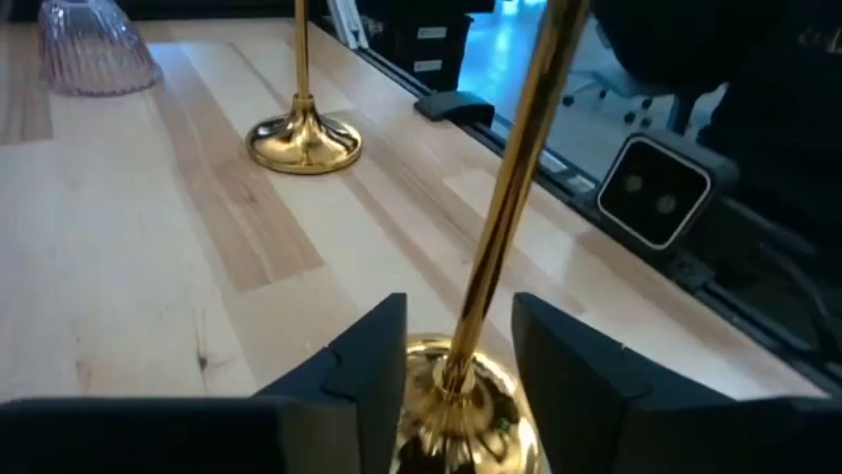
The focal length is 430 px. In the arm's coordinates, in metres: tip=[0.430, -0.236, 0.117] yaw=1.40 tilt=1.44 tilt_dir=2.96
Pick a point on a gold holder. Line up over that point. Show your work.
Gold holder: at (466, 427)
Going straight down, the gripper lands at: (459, 361)
Offset right in the picture: about 0.002 m
Offset up in the picture: about -0.009 m
Picture right, in the arm's axes = (cos(yaw), sin(yaw)) = (cos(1.40), sin(1.40)) = (0.170, 0.985)
Picture up, in the arm's axes = (-sin(yaw), cos(yaw)) = (-0.985, 0.170)
Move = offset right * picture right + offset up * picture up = 0.002 * (0.170, 0.985) + (-0.009) * (-0.985, 0.170) = (0.009, 0.000) m
Goal = tip + move = (0.430, -0.236) + (0.009, 0.000) = (0.439, -0.236) m
Length of the move = sqrt(0.009^2 + 0.000^2) = 0.009 m
Lined up before moving (within 0.02 m)? 0.009 < 0.02, so yes
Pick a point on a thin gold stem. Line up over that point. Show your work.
Thin gold stem: at (562, 24)
Going straight down, the gripper lands at: (459, 361)
Offset right in the picture: about 0.008 m
Offset up in the picture: about -0.019 m (as if seen from straight overhead; perspective puts the point's pixel above the landing spot)
Picture right, in the arm's axes = (cos(yaw), sin(yaw)) = (cos(1.40), sin(1.40)) = (0.170, 0.985)
Picture up, in the arm's axes = (-sin(yaw), cos(yaw)) = (-0.985, 0.170)
Move = offset right * picture right + offset up * picture up = 0.008 * (0.170, 0.985) + (-0.019) * (-0.985, 0.170) = (0.020, 0.005) m
Goal = tip + move = (0.430, -0.236) + (0.020, 0.005) = (0.450, -0.231) m
Length of the move = sqrt(0.020^2 + 0.005^2) = 0.021 m
Lined up before moving (within 0.02 m)? 0.021 >= 0.02, so no
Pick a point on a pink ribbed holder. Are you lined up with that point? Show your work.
Pink ribbed holder: at (98, 63)
Going straight down, the gripper lands at: (459, 361)
Offset right in the picture: about -0.224 m
Offset up in the picture: about 0.209 m
Picture right, in the arm's axes = (cos(yaw), sin(yaw)) = (cos(1.40), sin(1.40)) = (0.170, 0.985)
Picture up, in the arm's axes = (-sin(yaw), cos(yaw)) = (-0.985, 0.170)
Move = offset right * picture right + offset up * picture up = -0.224 * (0.170, 0.985) + 0.209 * (-0.985, 0.170) = (-0.244, -0.185) m
Goal = tip + move = (0.430, -0.236) + (-0.244, -0.185) = (0.186, -0.421) m
Length of the move = sqrt((-0.244)^2 + (-0.185)^2) = 0.306 m
Lined up (within 0.02 m)? 0.306 >= 0.02, so no
